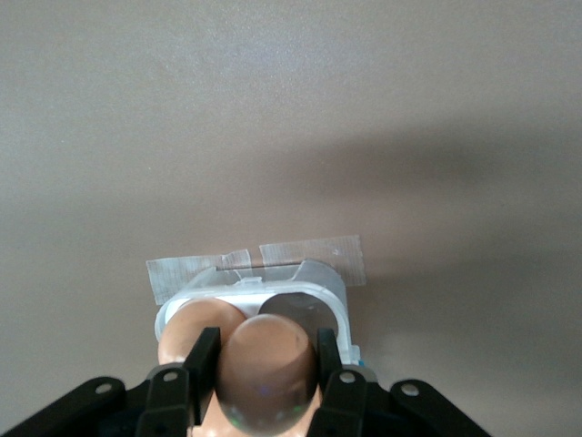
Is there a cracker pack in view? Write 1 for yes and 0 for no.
0
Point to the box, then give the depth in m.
x=324, y=287, 0.172 m
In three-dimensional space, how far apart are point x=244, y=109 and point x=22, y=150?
about 0.141 m
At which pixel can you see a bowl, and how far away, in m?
The camera can't see the bowl from here.
